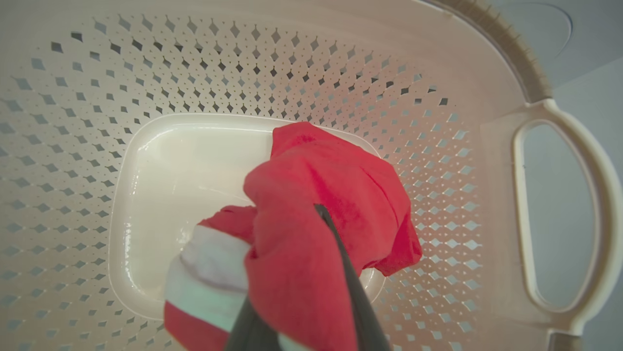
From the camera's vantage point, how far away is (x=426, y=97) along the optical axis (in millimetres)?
181

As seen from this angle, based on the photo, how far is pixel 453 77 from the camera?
0.157 meters

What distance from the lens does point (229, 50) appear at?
0.602 ft

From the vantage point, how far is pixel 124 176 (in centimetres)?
19.3

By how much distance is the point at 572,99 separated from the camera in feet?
1.070

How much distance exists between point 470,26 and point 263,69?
151 mm

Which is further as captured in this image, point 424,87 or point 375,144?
point 375,144

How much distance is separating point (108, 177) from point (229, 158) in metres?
0.094

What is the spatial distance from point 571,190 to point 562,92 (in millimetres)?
148

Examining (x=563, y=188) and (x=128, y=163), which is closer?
(x=128, y=163)

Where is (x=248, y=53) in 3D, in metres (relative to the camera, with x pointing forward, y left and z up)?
(0.187, 0.051, 0.109)

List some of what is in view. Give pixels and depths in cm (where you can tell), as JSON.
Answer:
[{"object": "clothes", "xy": [312, 185]}, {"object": "basket", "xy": [292, 73], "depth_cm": 20.4}]

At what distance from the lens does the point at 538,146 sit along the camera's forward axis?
11.92 inches

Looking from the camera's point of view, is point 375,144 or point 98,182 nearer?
point 98,182

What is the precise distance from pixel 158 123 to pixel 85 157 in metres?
0.067

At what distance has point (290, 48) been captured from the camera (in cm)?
18.3

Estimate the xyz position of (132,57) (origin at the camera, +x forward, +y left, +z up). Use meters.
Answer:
(0.171, 0.135, 0.099)

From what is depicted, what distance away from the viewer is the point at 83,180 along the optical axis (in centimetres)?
16.0
